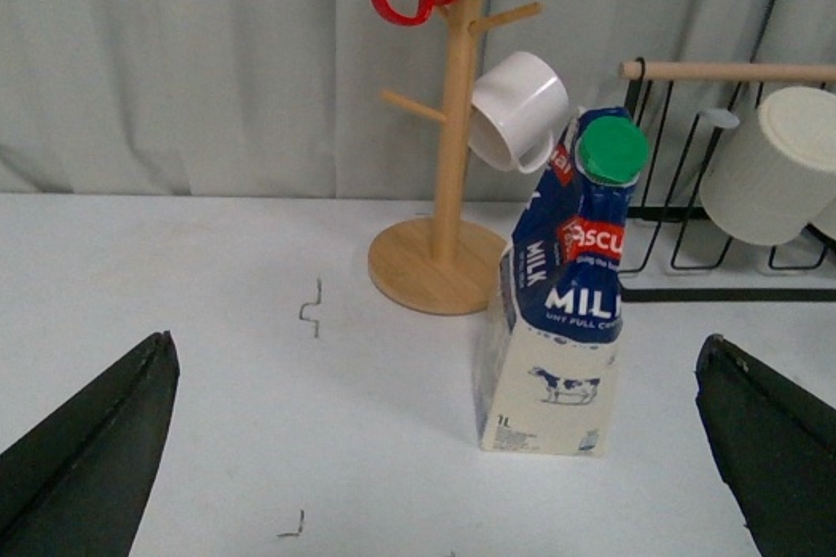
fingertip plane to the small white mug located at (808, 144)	12.0 inches.
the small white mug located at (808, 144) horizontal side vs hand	Right.
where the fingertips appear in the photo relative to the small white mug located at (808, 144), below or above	Below.
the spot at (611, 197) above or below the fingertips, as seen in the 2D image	Above.
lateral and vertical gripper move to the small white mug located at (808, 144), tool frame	11.2 inches right, then 4.1 inches down.
